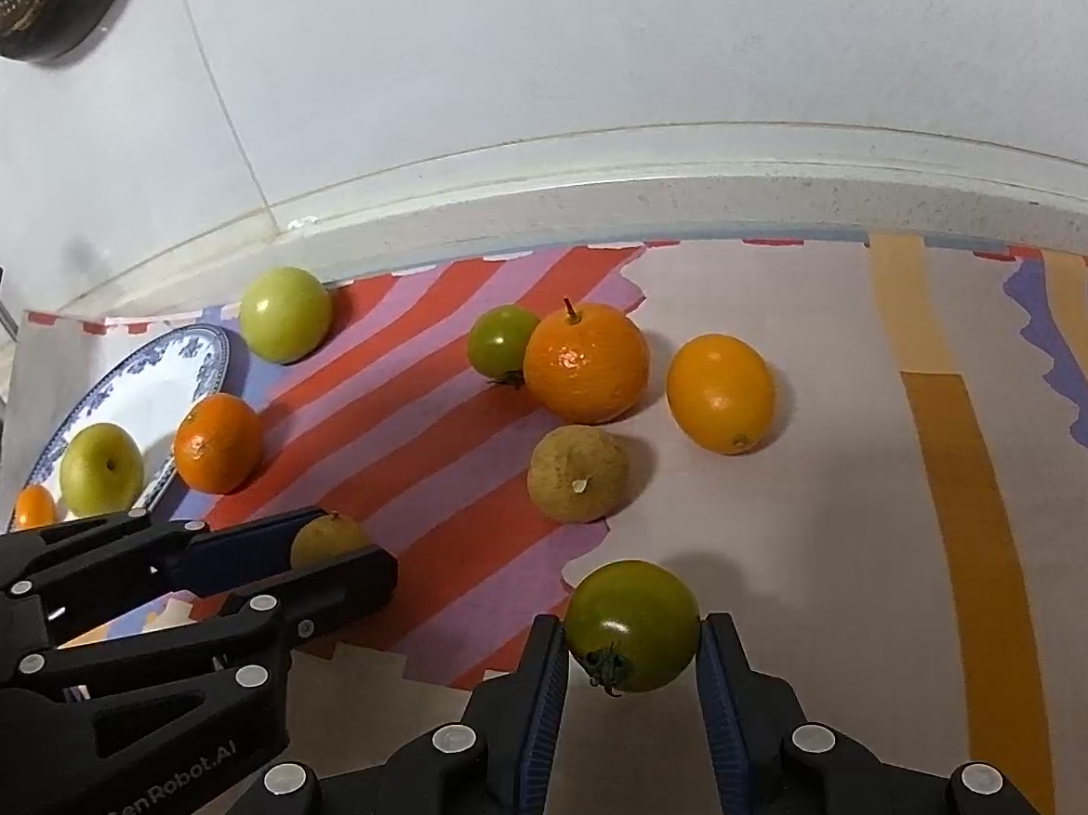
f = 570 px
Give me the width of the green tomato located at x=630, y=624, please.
About 2.6 centimeters.
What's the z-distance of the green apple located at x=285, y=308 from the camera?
Its depth is about 22.3 centimeters.
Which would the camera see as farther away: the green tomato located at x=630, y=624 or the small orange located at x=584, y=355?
The more distant is the small orange.
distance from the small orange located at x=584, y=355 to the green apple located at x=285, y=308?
16.2 centimeters
